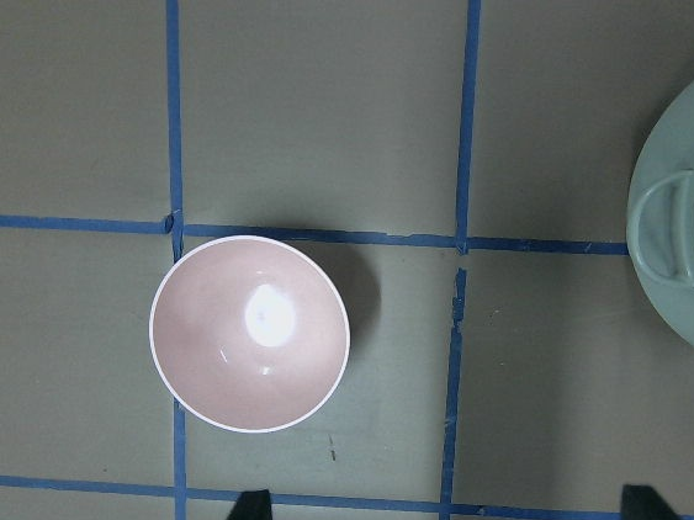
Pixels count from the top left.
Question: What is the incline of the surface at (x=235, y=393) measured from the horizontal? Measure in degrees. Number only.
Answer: 73

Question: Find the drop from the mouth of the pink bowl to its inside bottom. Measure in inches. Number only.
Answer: 2.6

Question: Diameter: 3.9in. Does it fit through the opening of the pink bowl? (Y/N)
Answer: Y

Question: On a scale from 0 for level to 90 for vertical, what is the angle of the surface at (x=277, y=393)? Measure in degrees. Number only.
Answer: 68

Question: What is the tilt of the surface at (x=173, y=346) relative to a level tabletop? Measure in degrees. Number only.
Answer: 70

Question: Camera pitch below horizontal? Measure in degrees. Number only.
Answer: 81

